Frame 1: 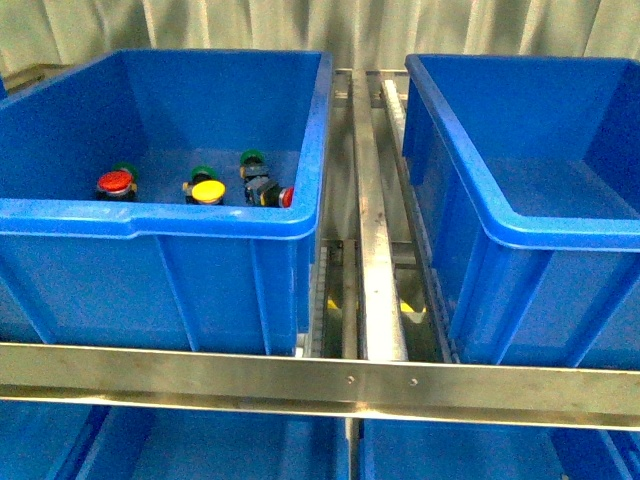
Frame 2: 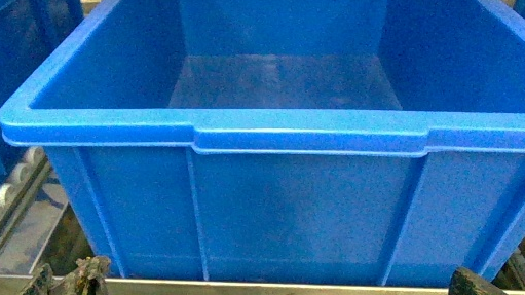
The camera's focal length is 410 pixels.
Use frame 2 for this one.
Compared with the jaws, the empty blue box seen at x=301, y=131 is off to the right.
